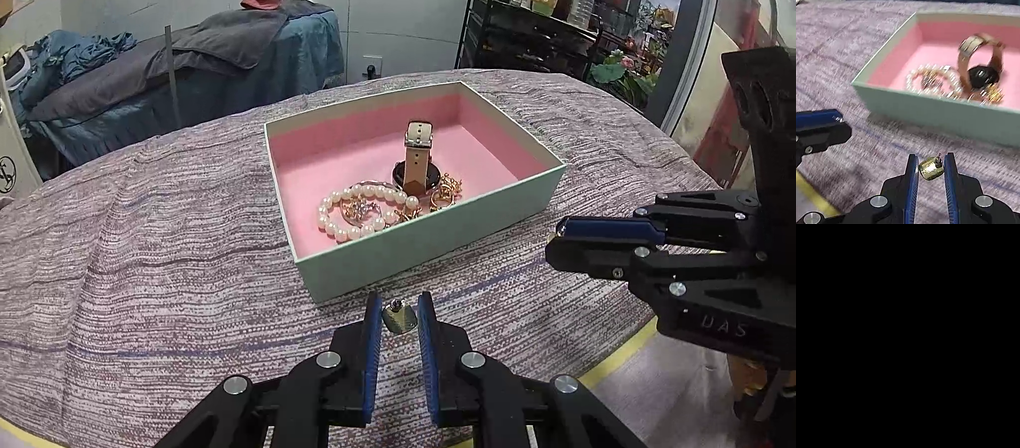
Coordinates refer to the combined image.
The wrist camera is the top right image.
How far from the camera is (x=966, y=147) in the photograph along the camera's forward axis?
0.610 ft

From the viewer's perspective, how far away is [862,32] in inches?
15.04

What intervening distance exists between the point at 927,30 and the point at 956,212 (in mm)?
270

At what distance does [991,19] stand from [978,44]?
0.079 metres

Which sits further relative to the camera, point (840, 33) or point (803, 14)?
point (803, 14)

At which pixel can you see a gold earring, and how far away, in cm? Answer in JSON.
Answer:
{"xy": [930, 169], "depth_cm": 11.9}

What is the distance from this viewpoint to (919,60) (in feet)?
0.949

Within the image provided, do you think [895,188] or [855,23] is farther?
[855,23]

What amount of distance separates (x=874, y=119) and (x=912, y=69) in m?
0.083

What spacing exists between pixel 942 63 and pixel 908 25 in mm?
68

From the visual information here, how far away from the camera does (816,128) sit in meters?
0.145

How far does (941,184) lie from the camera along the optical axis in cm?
17.0

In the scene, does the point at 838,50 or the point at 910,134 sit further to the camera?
the point at 838,50

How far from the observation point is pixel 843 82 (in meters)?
0.303

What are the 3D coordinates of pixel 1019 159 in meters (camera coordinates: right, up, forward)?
(0.090, -0.040, 0.161)

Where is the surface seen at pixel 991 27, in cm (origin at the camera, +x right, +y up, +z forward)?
(10.2, 10.5, 24.5)

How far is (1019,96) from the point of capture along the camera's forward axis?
0.202m

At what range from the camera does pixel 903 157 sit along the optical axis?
0.199 m
